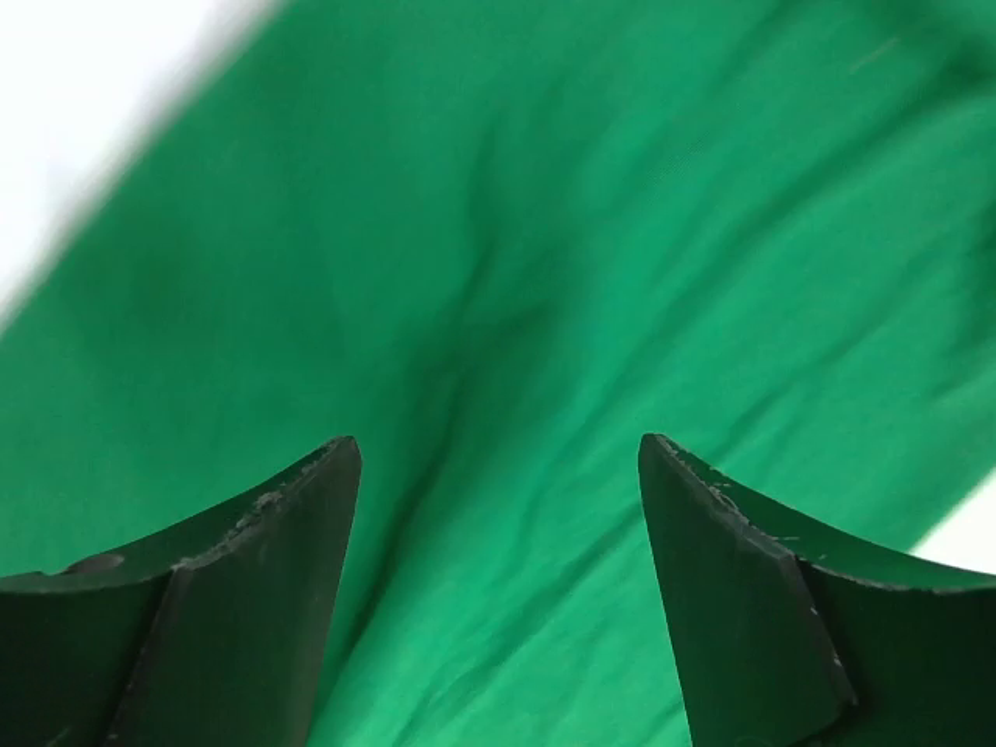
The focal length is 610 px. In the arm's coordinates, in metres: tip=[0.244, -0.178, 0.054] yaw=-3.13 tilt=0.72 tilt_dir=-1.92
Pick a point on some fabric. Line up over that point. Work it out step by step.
Fabric: at (492, 241)
Going straight down, the gripper lands at: (447, 399)
Offset right in the image: about 0.015 m
Offset up in the image: about 0.049 m
Image right, in the arm's axes = (cos(yaw), sin(yaw)) = (cos(-3.13), sin(-3.13)) = (-1.000, -0.012)
Image up, in the arm's axes = (-sin(yaw), cos(yaw)) = (0.012, -1.000)
Move = offset right * image right + offset up * image up = 0.015 * (-1.000, -0.012) + 0.049 * (0.012, -1.000) = (-0.014, -0.049) m
New position = tip + move = (0.244, -0.178) + (-0.014, -0.049) = (0.230, -0.227) m
Distance to move = sqrt((-0.014)^2 + (-0.049)^2) = 0.051 m
Lined up already (within 0.02 m)? 0.051 >= 0.02, so no
